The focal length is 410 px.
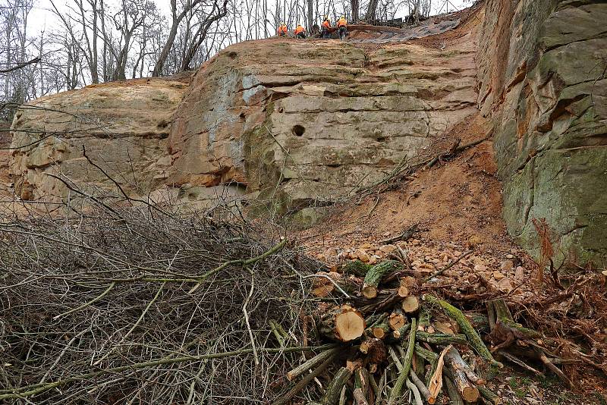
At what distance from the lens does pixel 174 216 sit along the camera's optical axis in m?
3.57

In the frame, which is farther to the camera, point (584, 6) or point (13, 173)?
point (13, 173)

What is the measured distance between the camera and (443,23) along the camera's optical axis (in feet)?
44.0

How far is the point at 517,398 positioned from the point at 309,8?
2260 centimetres

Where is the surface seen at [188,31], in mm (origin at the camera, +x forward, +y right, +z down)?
(17844, -5026, -7481)

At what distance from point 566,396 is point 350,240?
3.59m

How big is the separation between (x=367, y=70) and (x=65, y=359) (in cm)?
880

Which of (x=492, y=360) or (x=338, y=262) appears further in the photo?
(x=338, y=262)

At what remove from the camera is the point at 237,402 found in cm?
251

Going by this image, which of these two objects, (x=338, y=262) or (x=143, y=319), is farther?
(x=338, y=262)

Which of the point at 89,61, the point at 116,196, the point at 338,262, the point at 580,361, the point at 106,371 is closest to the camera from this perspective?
the point at 106,371

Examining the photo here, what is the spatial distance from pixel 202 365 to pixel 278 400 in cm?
52

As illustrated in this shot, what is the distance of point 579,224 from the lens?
3.84 metres

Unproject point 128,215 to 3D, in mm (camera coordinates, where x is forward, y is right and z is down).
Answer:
(3510, -1504, 108)

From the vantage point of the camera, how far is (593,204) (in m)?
3.82

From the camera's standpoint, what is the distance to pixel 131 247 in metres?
3.26

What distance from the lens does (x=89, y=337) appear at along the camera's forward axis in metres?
2.72

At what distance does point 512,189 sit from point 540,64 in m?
1.53

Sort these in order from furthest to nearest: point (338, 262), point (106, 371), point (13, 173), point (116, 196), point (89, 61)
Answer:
point (89, 61), point (13, 173), point (338, 262), point (116, 196), point (106, 371)

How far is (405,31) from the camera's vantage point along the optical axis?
1371cm

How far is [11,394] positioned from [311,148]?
6935 millimetres

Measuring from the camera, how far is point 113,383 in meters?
2.38

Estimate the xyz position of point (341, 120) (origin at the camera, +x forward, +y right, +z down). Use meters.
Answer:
(8.62, 0.79, -1.72)
